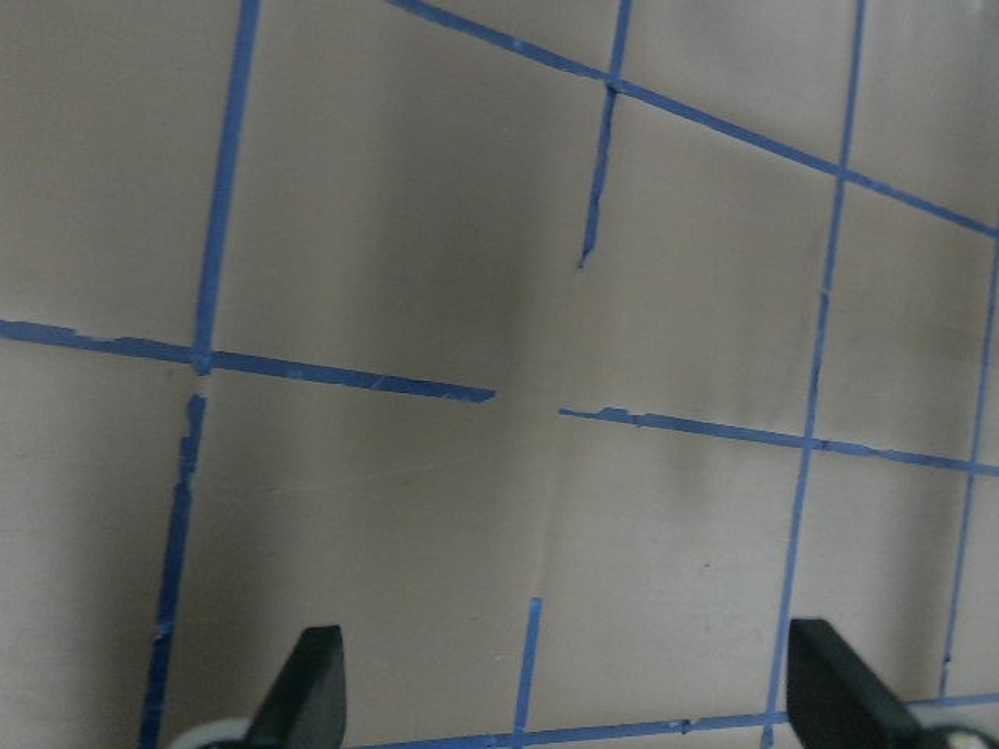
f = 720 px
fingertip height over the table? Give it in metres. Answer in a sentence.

The drop is 0.313 meters.

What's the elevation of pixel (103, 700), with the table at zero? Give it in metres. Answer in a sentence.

Its height is 0.000 meters.

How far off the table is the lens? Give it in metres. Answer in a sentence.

The camera is at 0.449 meters.

